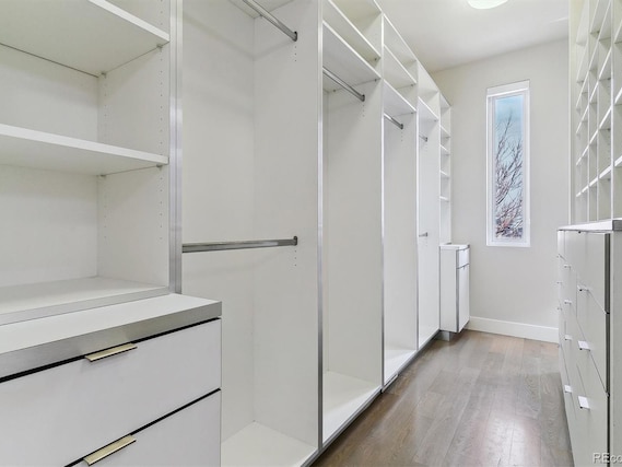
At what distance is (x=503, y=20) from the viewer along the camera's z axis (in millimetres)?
2933

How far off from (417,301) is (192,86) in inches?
91.3

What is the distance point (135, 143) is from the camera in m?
1.09

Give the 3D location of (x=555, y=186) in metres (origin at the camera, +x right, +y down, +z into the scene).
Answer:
(2.45, -0.47, 3.38)

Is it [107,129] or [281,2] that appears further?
[281,2]

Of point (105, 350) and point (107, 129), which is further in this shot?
point (107, 129)

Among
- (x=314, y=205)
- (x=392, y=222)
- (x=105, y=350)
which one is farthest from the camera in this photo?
(x=392, y=222)

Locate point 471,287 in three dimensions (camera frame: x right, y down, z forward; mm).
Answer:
(1801, 600, 3799)

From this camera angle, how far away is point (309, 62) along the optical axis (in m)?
1.59

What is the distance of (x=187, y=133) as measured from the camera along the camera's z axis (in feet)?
4.98

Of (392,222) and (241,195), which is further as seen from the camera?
(392,222)

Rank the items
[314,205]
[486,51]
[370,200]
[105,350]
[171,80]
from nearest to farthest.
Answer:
[105,350]
[171,80]
[314,205]
[370,200]
[486,51]

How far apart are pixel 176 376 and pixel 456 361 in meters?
2.69

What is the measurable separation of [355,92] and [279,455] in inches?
82.7

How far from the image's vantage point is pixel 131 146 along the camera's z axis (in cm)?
110

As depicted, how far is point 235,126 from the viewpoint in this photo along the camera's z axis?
172 cm

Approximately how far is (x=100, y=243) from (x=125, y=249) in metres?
0.14

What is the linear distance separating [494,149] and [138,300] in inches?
153

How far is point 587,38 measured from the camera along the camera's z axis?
2.18 meters

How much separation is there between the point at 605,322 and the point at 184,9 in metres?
1.85

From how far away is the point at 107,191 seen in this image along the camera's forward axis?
1.17m

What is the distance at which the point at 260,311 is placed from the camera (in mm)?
1792

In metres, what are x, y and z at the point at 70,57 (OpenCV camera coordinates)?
(-0.74, -0.55, 1.06)
